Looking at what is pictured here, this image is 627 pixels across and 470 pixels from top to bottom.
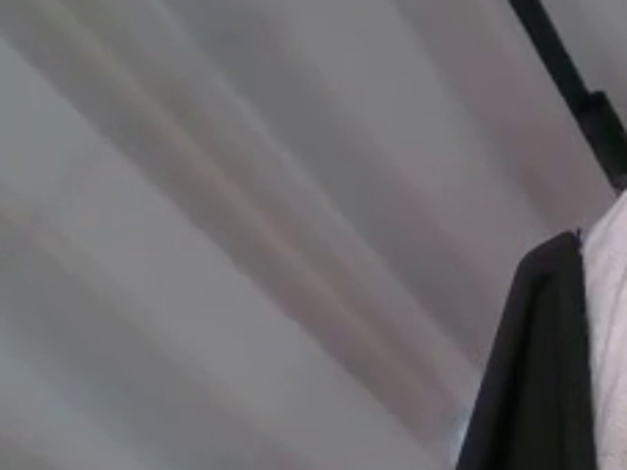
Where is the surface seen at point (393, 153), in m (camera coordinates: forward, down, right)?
(1.171, -0.104, 0.106)

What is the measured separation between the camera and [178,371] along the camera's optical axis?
3.748 ft

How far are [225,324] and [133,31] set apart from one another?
0.360 meters

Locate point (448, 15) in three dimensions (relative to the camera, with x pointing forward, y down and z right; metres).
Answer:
(1.140, -0.276, 0.172)

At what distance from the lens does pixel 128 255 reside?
1068 mm

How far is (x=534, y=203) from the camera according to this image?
51.27 inches

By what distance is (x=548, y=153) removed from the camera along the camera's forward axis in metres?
1.284

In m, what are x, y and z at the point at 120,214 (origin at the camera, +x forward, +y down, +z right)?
(1.047, -0.020, -0.202)

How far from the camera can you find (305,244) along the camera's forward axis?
115.8 centimetres

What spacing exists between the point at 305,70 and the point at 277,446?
0.503 meters

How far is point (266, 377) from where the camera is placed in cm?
119.7

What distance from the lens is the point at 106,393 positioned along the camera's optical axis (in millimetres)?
1110

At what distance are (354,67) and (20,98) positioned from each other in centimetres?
36.6

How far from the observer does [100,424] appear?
3.676 ft

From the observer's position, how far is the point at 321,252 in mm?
1172

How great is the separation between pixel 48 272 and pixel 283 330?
0.959 ft
